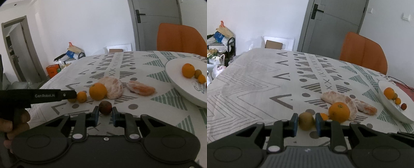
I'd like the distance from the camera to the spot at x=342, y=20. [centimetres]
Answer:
148
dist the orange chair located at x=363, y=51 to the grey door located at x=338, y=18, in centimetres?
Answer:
99
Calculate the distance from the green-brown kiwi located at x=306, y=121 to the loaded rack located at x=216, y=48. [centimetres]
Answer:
190
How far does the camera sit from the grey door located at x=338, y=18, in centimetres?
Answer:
146
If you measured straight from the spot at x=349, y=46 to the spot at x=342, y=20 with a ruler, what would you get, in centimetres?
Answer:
108
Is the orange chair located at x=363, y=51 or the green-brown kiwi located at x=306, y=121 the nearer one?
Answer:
green-brown kiwi
